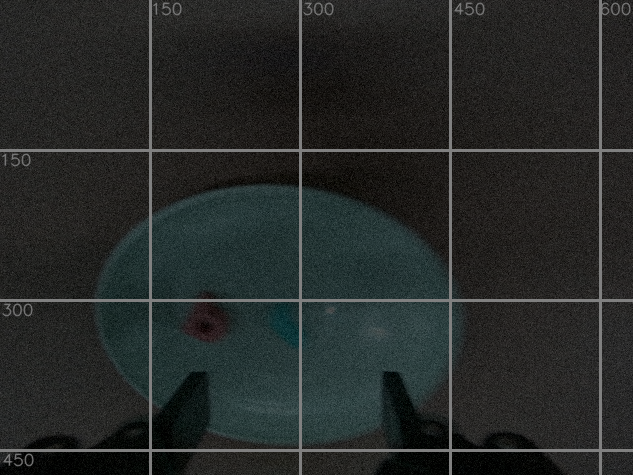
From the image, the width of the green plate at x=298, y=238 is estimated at 0.218 metres.
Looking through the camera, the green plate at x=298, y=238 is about 0.204 metres away.
